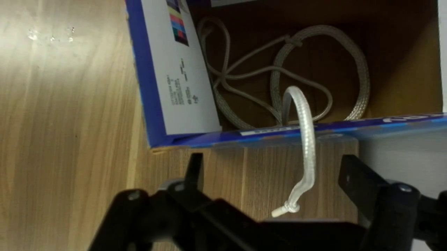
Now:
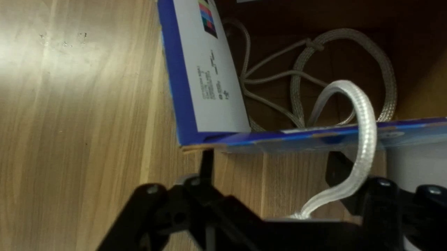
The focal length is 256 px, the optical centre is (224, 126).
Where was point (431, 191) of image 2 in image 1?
on the gripper
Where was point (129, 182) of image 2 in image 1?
[118, 172]
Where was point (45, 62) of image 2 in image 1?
[34, 57]
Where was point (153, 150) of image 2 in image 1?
[140, 142]
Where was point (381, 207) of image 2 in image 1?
on the gripper
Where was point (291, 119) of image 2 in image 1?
[271, 112]
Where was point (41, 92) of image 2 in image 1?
[31, 86]
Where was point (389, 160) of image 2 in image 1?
[361, 151]
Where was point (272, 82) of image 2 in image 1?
[253, 77]
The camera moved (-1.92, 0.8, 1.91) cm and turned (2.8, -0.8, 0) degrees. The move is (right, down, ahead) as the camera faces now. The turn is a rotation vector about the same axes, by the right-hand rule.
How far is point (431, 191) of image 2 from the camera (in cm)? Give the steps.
In image 1: it moves with the camera, so can't triangulate
Depth by eye ≈ 11.0 cm
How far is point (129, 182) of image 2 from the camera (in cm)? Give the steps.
In image 1: (118, 172)
Lens distortion: small
Corrected for the turn = (118, 172) rotated by (-2.8, 0.8, 0) degrees = (121, 185)
Disparity in x = 121 - 129 = -8 px, too small to triangulate
Depth by eye ≈ 34.9 cm
